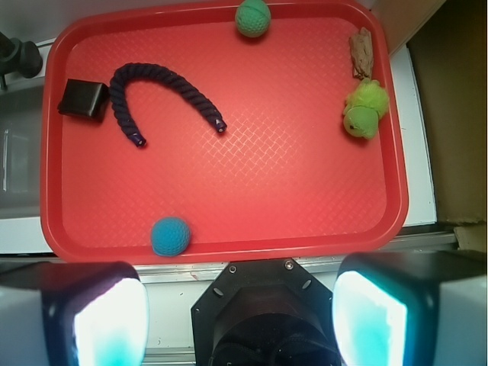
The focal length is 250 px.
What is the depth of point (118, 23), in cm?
28.9
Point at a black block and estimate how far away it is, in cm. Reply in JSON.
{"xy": [82, 100], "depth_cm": 27.6}
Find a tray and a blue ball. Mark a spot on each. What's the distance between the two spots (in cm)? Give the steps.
Tray: at (305, 198), depth: about 28.0 cm
Blue ball: at (169, 235), depth: about 25.3 cm
Gap in the image plane: about 14.9 cm
Depth gap = 28.0 - 25.3 = 2.7 cm
Distance = sqrt(gap in the image plane^2 + depth gap^2) = sqrt(14.9^2 + 2.7^2) = 15.1 cm
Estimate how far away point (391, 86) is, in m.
0.274
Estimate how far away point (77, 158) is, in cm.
28.7
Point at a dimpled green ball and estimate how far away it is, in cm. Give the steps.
Location: (252, 17)
Edge pixels: (235, 19), (271, 19)
Span in the image = 271 - 235 = 36 px
Actual span: about 4.1 cm
Depth = focal length * actual span / span in the image = 250 * 4.1 / 36 = 28.5 cm
